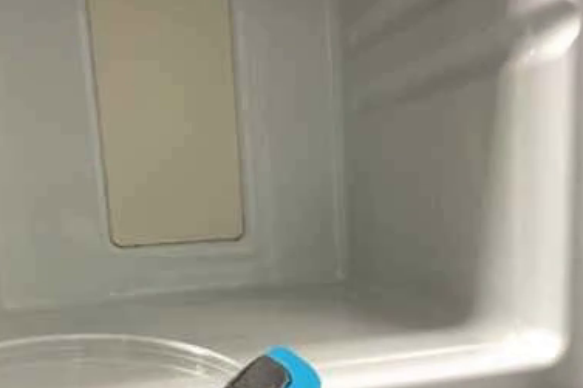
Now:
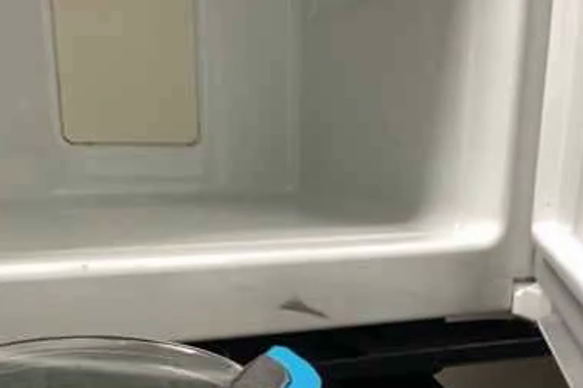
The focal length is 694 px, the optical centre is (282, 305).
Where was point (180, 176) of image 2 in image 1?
[227, 272]
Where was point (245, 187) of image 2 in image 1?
[293, 279]
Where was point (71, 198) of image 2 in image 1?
[120, 300]
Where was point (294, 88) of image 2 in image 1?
[339, 179]
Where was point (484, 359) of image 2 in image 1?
out of view
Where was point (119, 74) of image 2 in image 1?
[165, 177]
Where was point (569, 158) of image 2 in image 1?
out of view
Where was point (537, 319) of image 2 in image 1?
out of view
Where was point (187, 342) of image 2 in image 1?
out of view
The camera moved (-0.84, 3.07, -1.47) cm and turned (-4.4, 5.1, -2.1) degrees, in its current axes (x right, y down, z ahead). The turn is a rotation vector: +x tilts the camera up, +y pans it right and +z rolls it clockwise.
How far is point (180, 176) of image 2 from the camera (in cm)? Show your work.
Same point in image 1: (227, 272)
Lens distortion: small
Without the rotation = (227, 272) rotated by (4.4, -5.1, 2.1) degrees = (166, 214)
Disparity in y = 214 - 176 = 38 px
Pixels from centre = 214 - 305 = -91 px
Depth = (focal length · move down - pixels from centre · move ahead) / disparity = (694 · 3.07 - (-91) · (-1.47)) / 38 = (2130.58 - 133.77) / 38 = 1996.81 / 38 = 52.5 cm
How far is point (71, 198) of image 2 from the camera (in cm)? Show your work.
Same point in image 1: (120, 300)
Lens distortion: small
Without the rotation = (120, 300) rotated by (4.4, -5.1, 2.1) degrees = (54, 238)
Disparity in y = 238 - 198 = 40 px
Pixels from centre = 238 - 305 = -67 px
Depth = (focal length · move down - pixels from centre · move ahead) / disparity = (694 · 3.07 - (-67) · (-1.47)) / 40 = (2130.58 - 98.49) / 40 = 2032.09 / 40 = 50.8 cm
